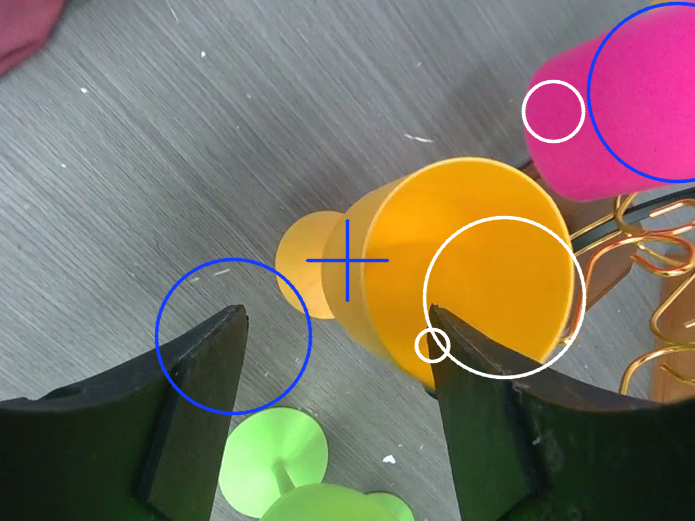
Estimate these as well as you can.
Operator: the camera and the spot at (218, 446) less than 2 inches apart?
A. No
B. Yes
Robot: A
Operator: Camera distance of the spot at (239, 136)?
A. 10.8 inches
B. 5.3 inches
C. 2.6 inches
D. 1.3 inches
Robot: A
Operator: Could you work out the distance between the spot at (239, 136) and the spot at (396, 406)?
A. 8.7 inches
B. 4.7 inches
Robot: A
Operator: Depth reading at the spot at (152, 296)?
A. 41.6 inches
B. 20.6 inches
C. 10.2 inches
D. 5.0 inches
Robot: C
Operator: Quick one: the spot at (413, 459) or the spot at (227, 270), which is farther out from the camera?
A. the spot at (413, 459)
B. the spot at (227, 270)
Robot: A
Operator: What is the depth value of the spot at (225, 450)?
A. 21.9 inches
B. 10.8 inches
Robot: B
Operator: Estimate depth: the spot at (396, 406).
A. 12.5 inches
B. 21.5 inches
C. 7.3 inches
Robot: A
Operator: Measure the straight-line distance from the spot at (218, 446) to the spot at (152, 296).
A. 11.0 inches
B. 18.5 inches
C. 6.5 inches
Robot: C
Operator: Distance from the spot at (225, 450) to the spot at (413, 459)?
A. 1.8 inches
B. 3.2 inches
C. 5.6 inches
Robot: C
